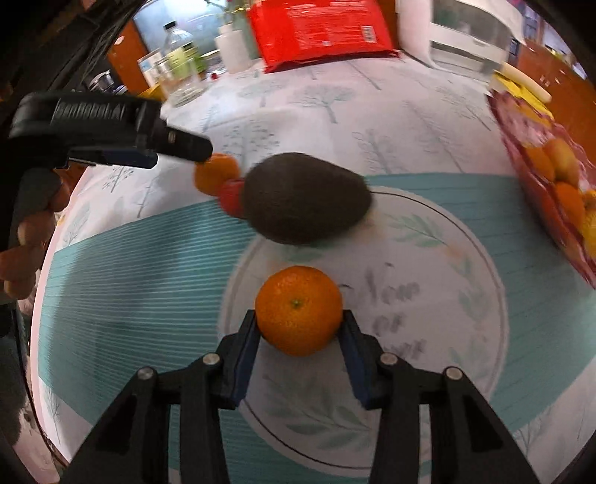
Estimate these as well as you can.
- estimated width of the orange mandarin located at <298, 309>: 4 cm
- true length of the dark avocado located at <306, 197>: 8 cm
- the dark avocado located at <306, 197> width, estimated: 5 cm
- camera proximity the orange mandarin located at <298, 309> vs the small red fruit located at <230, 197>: the orange mandarin
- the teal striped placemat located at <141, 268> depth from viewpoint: 17 cm
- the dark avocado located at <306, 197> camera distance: 12 cm
